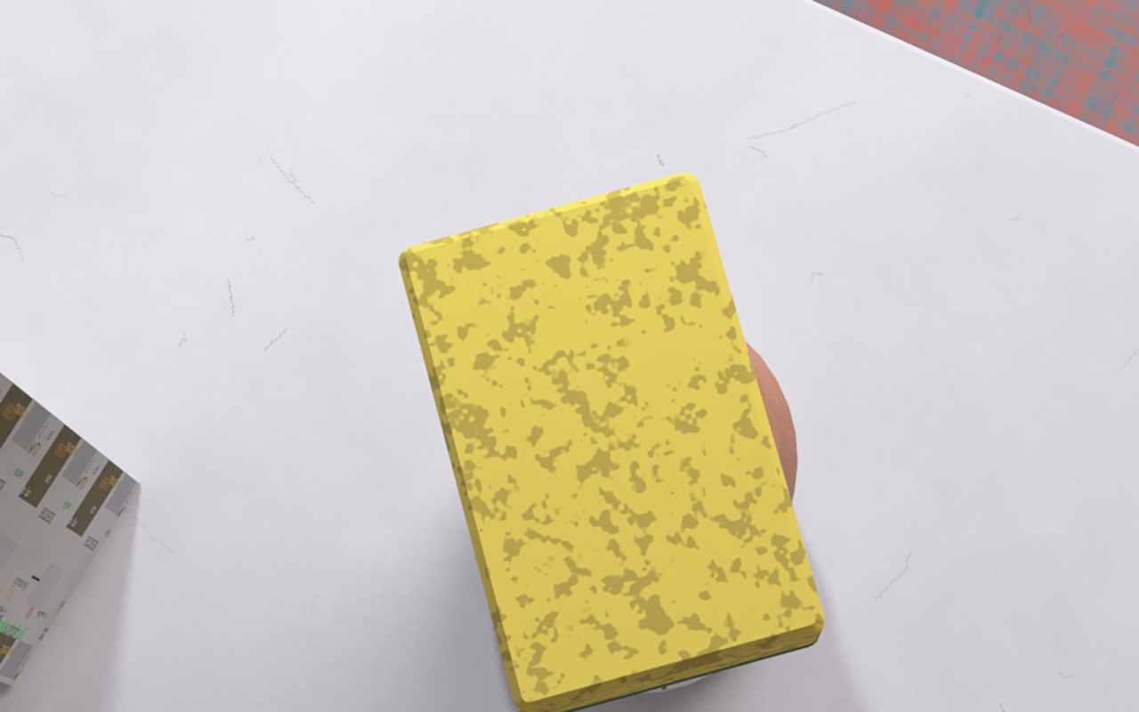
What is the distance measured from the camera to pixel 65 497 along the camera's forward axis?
72.2 centimetres

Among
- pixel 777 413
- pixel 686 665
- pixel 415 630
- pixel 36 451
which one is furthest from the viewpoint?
pixel 415 630

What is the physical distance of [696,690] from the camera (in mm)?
764

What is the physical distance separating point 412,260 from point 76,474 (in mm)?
151

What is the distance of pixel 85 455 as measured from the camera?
71.8cm

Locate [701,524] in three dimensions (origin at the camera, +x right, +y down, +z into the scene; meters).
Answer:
(0.028, 0.036, 0.597)

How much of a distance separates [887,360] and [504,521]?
8.28 inches

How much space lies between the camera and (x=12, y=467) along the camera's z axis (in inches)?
26.34

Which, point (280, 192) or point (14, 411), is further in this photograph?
point (280, 192)

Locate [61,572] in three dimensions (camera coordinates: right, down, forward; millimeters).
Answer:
(-137, 58, 756)

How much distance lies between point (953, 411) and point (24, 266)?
265mm

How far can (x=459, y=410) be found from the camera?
23.80 inches

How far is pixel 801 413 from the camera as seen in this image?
778mm

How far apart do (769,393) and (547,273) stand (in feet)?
0.20

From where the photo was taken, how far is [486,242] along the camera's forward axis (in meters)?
0.61

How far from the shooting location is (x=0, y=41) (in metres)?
0.81

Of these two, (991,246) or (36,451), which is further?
(991,246)
